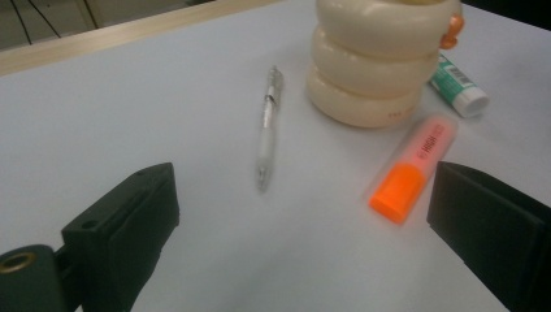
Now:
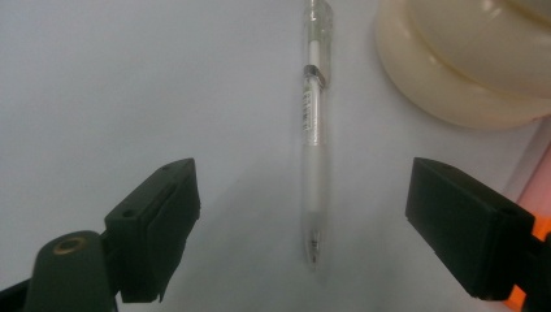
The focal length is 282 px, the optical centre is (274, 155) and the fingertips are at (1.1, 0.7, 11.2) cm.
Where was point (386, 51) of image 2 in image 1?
[314, 94]
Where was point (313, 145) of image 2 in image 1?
[266, 127]
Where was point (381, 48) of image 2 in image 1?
[311, 95]
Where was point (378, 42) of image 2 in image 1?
[309, 92]
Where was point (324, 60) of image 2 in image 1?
[276, 95]
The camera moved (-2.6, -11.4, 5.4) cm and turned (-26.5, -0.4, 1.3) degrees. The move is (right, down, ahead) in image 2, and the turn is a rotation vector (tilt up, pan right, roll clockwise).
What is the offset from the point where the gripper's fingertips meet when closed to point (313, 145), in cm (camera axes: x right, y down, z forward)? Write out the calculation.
Match in image 1: (266, 127)
Lens distortion: small
Corrected for the turn = (266, 127) rotated by (26.5, 0.4, -1.3) degrees = (264, -22)
Parallax in y = -22 − 145 = -167 px
Pixels from centre = -22 − 155 = -177 px
Depth = (focal length × move down − pixels from centre × move ahead) / parallax = (282 × (-11.4) − (-177) × 5.4) / (-167) = (-3214.8 − (-955.8)) / (-167) = -2259 / (-167) = 13.5 cm
Right of the camera = (x − centre x) × depth / focal length = (313 − 274) × 13.5 / 282 = 1.9 cm
Down from the camera = (y − centre y) × depth / focal length = (145 − 155) × 13.5 / 282 = -0.5 cm
From the fingertips = (right, down, depth) − fingertips = (1.9, -0.5, 13.5) − (1.1, 0.7, 11.2) = (0.8, -1.2, 2.3) cm
Would closing now pinch that exact spot? no
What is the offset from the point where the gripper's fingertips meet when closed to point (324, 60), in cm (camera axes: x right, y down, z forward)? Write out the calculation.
Match in image 1: (276, 95)
Lens distortion: small
Corrected for the turn = (276, 95) rotated by (26.5, 0.4, -1.3) degrees = (275, -69)
Parallax in y = -69 − 60 = -129 px
Pixels from centre = -69 − 155 = -224 px
Depth = (focal length × move down − pixels from centre × move ahead) / parallax = (282 × (-11.4) − (-224) × 5.4) / (-129) = (-3214.8 − (-1209.6)) / (-129) = -2005.2 / (-129) = 15.5 cm
Right of the camera = (x − centre x) × depth / focal length = (324 − 274) × 15.5 / 282 = 2.7 cm
Down from the camera = (y − centre y) × depth / focal length = (60 − 155) × 15.5 / 282 = -5.2 cm
From the fingertips = (right, down, depth) − fingertips = (2.7, -5.2, 15.5) − (1.1, 0.7, 11.2) = (1.6, -5.9, 4.3) cm
Would closing now pinch that exact spot? no
